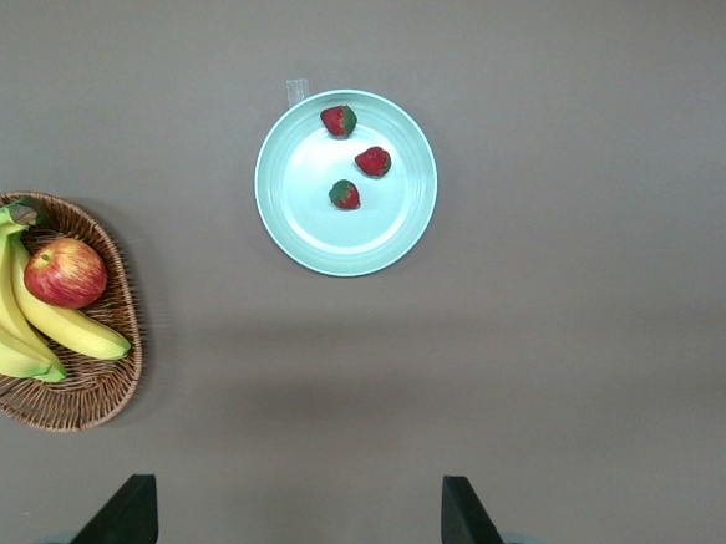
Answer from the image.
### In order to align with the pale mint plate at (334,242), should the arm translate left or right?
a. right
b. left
a. right

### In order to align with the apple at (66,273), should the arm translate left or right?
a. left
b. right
a. left

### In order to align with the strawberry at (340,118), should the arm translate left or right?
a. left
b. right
b. right

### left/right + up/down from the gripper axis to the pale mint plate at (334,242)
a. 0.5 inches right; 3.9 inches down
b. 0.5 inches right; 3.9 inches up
b. 0.5 inches right; 3.9 inches up

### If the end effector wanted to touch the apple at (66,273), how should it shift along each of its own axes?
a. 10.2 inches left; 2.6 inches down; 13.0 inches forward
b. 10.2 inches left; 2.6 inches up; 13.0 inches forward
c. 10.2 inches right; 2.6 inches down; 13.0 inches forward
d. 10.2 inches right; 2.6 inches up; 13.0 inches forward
b. 10.2 inches left; 2.6 inches up; 13.0 inches forward

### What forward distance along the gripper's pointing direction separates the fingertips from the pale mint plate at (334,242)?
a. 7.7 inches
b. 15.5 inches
b. 15.5 inches

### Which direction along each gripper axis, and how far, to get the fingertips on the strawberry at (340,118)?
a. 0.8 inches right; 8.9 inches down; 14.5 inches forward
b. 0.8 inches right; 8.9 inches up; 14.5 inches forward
b. 0.8 inches right; 8.9 inches up; 14.5 inches forward

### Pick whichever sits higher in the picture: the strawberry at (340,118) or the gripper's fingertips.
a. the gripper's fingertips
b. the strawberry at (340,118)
b. the strawberry at (340,118)

